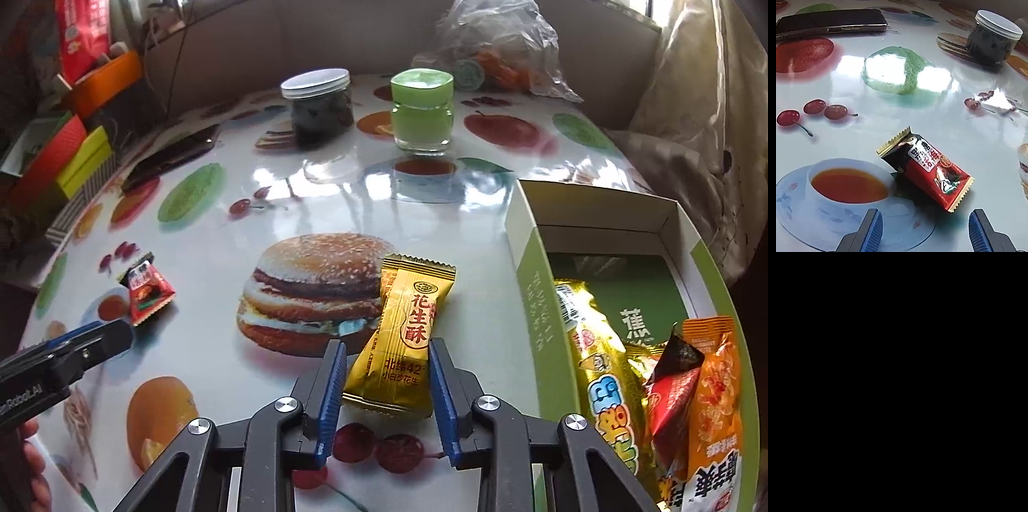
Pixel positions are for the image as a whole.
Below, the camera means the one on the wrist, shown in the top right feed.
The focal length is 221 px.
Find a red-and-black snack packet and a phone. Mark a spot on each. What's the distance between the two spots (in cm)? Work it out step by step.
Red-and-black snack packet: pixel (925, 169), depth: about 14.0 cm
Phone: pixel (828, 24), depth: about 22.9 cm
Difference across the image: about 22.1 cm
Depth difference = 22.9 - 14.0 = 8.9 cm
Distance = sqrt(difference across the image^2 + depth difference^2) = sqrt(22.1^2 + 8.9^2) = 23.8 cm
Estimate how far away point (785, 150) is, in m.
0.139
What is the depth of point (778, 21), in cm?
22.0
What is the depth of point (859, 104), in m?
0.179
